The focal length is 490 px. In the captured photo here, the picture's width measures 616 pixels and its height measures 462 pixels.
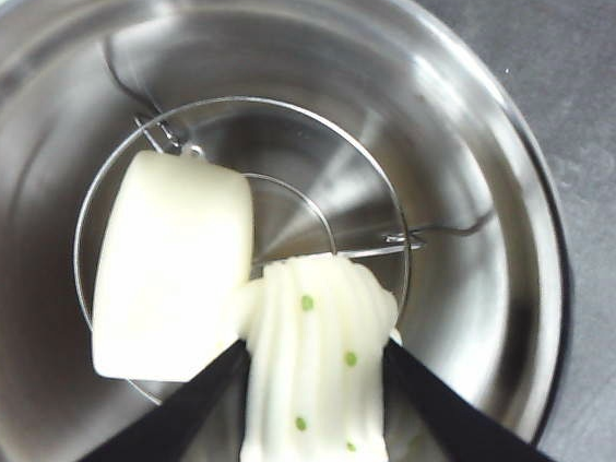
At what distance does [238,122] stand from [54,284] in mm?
104

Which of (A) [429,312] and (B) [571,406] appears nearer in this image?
(A) [429,312]

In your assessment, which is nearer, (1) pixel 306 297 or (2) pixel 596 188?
(1) pixel 306 297

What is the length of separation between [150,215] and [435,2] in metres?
0.171

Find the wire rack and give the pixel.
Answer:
(374,206)

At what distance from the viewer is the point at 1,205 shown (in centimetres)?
18.8

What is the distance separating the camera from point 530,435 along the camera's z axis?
0.175m

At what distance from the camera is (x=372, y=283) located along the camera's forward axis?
12.3 cm

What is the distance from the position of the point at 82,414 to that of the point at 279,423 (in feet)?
0.452

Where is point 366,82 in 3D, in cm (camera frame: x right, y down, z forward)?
(2.4, -6.0, 19.9)

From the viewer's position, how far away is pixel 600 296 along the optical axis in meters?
0.244

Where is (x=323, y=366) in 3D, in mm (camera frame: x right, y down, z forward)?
(3, 29, 107)

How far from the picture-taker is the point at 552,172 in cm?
23.7

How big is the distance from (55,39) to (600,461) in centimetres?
31.2

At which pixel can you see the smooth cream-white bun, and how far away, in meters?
(172, 267), 0.137 meters

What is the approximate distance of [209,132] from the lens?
0.711 ft

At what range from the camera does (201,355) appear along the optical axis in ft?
0.455

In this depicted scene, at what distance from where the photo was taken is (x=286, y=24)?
186mm

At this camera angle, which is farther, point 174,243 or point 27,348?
point 27,348

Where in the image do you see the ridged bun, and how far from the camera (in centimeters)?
(314, 376), 10.6 centimeters
